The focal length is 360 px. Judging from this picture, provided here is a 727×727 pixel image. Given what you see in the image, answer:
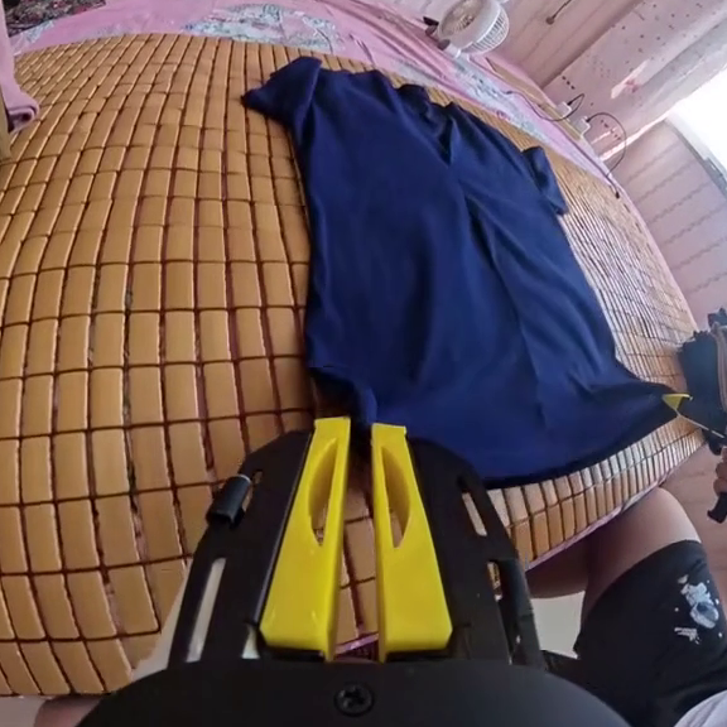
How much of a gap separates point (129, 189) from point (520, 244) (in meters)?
0.40

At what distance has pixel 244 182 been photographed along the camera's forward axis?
27.8 cm

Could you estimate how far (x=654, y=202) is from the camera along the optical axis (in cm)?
119.2

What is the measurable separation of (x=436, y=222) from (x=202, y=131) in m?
0.24

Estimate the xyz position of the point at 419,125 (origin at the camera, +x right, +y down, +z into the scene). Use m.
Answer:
(0.073, -0.323, 0.427)

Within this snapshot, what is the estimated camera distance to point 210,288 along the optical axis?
8.78 inches

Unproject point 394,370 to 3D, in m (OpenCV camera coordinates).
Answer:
(0.022, 0.005, 0.250)

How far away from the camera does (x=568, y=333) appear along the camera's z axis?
0.37 metres

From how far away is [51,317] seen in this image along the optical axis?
170 mm

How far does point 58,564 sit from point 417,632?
0.18 metres

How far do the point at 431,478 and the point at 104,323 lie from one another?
20.5cm

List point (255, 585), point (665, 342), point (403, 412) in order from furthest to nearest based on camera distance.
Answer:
1. point (665, 342)
2. point (403, 412)
3. point (255, 585)

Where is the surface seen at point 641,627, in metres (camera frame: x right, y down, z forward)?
(0.292, 0.258, 0.231)

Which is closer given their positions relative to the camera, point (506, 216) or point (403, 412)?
point (403, 412)

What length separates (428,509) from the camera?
0.270 ft

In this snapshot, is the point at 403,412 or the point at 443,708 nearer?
the point at 443,708

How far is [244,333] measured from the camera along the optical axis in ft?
0.72

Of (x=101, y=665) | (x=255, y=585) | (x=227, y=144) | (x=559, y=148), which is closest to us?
(x=255, y=585)

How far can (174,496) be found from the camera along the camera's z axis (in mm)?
163

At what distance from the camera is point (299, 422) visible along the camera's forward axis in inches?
8.28

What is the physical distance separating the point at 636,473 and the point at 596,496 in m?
0.12

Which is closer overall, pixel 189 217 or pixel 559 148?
pixel 189 217

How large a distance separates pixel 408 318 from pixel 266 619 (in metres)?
0.24
